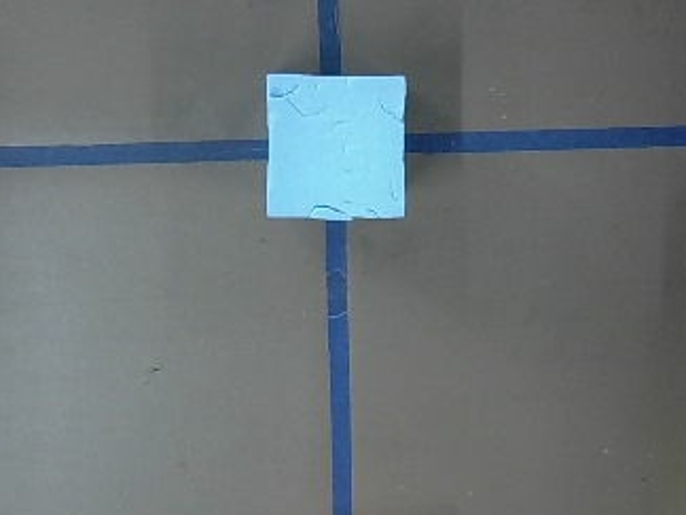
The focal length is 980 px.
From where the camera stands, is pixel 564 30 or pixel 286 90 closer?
pixel 286 90

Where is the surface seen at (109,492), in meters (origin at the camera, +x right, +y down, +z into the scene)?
(-0.121, 0.122, 0.508)

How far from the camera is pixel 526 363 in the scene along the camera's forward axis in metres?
0.499

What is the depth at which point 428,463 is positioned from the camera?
50.9 cm

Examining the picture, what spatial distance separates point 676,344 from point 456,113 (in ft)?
0.540

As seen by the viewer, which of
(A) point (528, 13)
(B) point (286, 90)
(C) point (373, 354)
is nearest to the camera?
(B) point (286, 90)

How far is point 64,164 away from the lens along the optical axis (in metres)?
0.474

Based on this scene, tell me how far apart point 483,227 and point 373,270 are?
0.192 feet

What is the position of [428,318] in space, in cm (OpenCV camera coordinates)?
(4.3, 3.1, 49.3)

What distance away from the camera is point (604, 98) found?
47.3 cm

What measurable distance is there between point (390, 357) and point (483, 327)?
50 millimetres

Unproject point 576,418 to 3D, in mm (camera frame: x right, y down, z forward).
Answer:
(121, 83, 506)

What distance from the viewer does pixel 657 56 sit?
47.0 cm

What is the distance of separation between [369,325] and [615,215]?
0.134 metres

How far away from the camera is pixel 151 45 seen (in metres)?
0.464

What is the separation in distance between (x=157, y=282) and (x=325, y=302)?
0.084m

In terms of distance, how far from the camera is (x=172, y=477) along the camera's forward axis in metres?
0.507

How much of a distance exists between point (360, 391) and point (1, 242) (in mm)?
193

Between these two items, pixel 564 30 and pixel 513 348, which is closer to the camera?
pixel 564 30

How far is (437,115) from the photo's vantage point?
47.3cm

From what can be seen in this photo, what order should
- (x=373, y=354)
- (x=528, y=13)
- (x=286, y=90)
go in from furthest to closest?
(x=373, y=354) → (x=528, y=13) → (x=286, y=90)

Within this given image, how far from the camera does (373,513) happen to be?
1.686ft

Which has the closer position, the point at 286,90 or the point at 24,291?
the point at 286,90
